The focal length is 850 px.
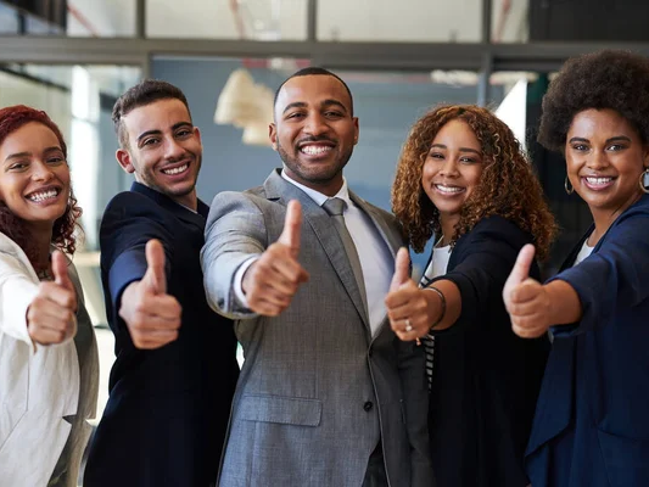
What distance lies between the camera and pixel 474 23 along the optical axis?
4.42 meters

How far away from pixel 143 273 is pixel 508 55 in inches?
125

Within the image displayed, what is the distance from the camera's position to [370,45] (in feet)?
14.4

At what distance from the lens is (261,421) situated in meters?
1.94

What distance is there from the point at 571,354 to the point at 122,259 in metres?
1.07

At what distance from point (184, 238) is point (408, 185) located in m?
0.70

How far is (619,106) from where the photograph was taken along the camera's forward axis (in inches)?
82.4

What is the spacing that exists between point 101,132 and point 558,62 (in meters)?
2.43

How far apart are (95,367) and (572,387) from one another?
1213 mm

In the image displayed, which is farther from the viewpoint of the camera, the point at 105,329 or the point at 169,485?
the point at 105,329

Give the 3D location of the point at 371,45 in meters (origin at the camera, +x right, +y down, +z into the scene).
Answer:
(0.25, -1.03, 4.40)

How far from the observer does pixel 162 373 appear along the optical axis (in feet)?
6.88

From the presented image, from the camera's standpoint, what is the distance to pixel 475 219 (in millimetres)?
2219

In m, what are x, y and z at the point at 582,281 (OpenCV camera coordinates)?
(0.49, 0.07, 1.62)

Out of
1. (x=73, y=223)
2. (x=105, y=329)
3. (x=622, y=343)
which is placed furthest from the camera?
(x=105, y=329)

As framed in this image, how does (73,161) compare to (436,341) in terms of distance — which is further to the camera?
(73,161)

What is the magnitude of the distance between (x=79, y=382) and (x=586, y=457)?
124 centimetres

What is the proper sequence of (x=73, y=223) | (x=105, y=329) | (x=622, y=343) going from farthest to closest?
1. (x=105, y=329)
2. (x=73, y=223)
3. (x=622, y=343)

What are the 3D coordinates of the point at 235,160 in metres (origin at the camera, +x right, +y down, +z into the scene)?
(-0.47, -0.44, 4.48)

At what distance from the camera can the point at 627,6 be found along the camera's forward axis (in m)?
4.40

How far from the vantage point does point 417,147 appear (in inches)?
96.1

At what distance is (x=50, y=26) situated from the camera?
178 inches
